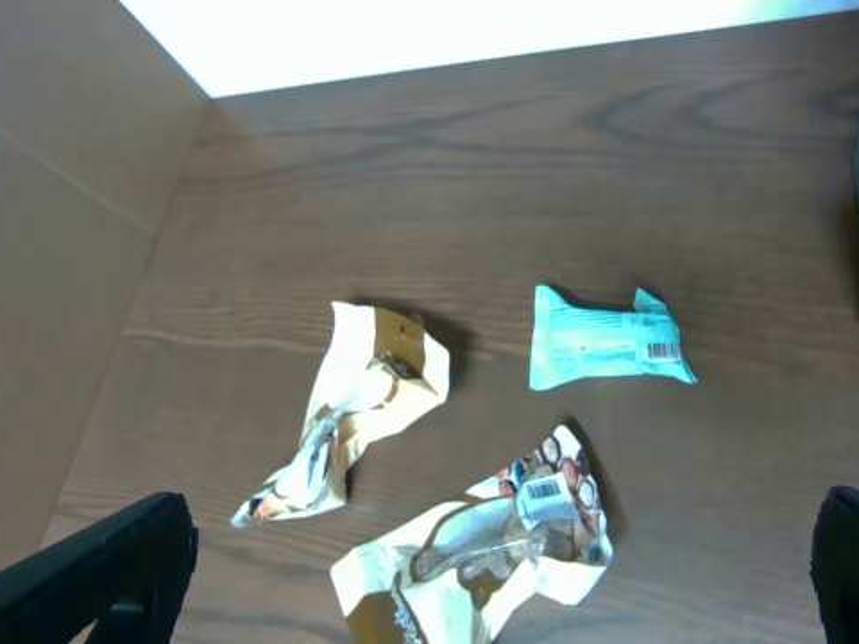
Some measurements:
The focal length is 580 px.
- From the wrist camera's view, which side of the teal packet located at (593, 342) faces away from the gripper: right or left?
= right
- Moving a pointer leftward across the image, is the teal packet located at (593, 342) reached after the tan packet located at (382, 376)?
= no
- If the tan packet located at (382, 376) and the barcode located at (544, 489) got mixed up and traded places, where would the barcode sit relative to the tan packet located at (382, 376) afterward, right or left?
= left
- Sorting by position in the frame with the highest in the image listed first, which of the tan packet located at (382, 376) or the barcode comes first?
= the tan packet
